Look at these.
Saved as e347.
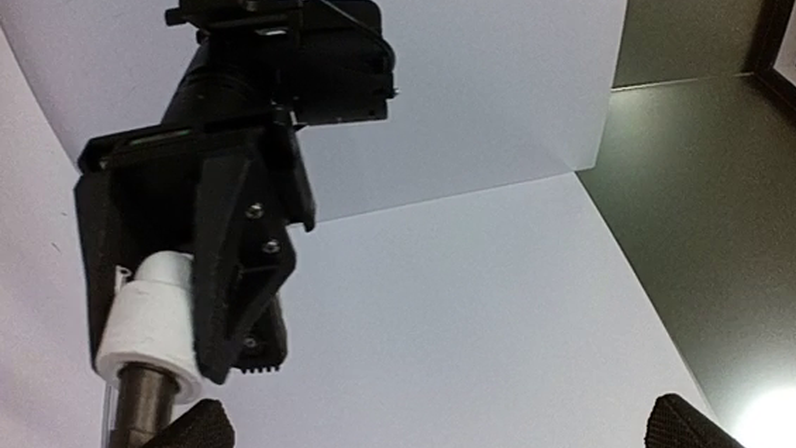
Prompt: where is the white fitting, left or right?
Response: left

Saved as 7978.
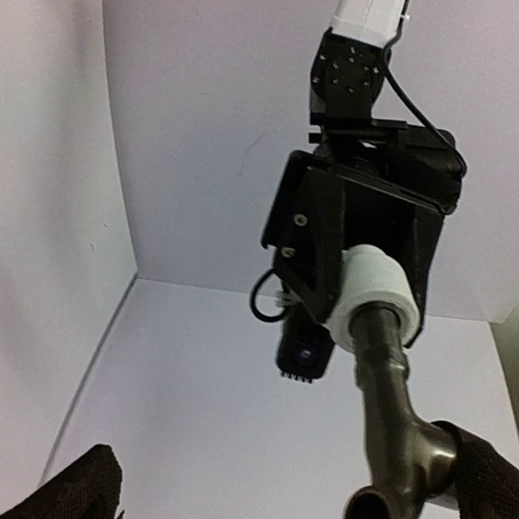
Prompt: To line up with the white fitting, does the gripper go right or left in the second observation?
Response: right

